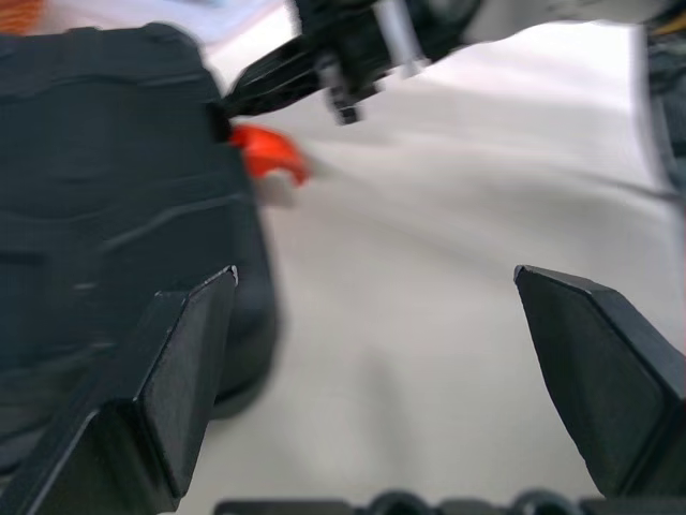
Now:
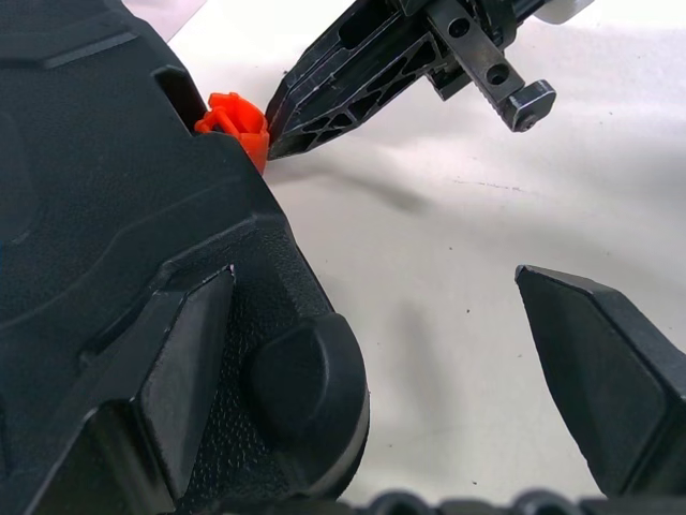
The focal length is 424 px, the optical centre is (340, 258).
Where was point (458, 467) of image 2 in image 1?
[325, 384]
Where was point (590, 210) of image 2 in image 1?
[465, 229]
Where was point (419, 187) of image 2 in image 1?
[339, 203]
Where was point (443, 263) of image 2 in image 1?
[345, 254]
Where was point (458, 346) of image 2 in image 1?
[343, 307]
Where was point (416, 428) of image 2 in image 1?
[300, 357]
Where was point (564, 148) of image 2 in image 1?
[455, 187]
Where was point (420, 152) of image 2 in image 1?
[345, 181]
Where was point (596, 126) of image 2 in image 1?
[483, 174]
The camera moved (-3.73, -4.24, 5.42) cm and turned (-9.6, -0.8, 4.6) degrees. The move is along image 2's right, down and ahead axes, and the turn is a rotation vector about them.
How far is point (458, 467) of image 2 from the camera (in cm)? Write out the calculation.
In image 1: (325, 384)
Lens distortion: small
Without the rotation = (325, 384) rotated by (9.6, 0.8, -4.6) degrees = (338, 310)
Parallax in y = 310 - 467 = -157 px
Pixels from centre = 310 - 258 = 52 px
Depth = (focal length * move down - pixels from centre * move ahead) / parallax = (424 * (-4.24) - 52 * 5.42) / (-157) = (-1797.76 - 281.84) / (-157) = -2079.6 / (-157) = 13.2 cm
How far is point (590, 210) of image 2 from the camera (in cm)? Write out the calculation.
In image 1: (465, 229)
Lens distortion: small
Without the rotation = (465, 229) rotated by (9.6, 0.8, -4.6) degrees = (469, 145)
Parallax in x = 469 - 590 = -121 px
Pixels from centre = 469 - 340 = 129 px
Depth = (focal length * move right - pixels from centre * move ahead) / parallax = (424 * (-3.73) - 129 * 5.42) / (-121) = (-1581.52 - 699.18) / (-121) = -2280.7 / (-121) = 18.8 cm
